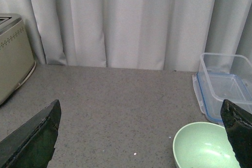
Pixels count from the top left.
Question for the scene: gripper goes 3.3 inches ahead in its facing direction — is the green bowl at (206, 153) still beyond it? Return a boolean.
True
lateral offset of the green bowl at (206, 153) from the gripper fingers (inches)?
Right by 6.2 inches
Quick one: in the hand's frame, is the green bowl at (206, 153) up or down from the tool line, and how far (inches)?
Down by 10.8 inches
